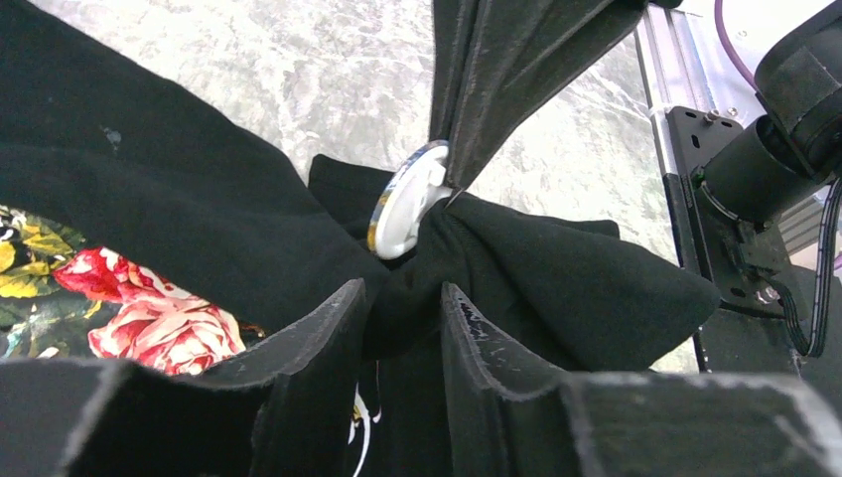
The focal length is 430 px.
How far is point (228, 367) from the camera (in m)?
0.073
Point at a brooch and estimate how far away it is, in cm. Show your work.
Pixel: (405, 205)
Endpoints: (374, 253), (448, 147)
Apparent span = sqrt((448 - 374)^2 + (253 - 147)^2) = 129 px
Actual span ≈ 4.0 cm
Distance = focal length * actual span / apparent span = 430 * 4.0 / 129 = 13.3 cm
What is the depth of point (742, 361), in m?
0.273
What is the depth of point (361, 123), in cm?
32.7
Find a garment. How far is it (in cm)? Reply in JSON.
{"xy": [150, 189], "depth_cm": 20.6}
